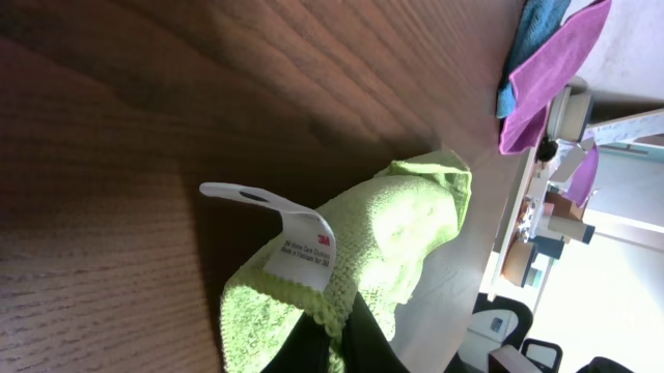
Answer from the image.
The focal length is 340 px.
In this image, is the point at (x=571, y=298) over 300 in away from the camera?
nope

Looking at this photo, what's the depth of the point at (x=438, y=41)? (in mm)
246

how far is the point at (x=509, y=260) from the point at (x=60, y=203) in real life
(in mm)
1352

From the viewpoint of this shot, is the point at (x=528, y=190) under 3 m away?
yep

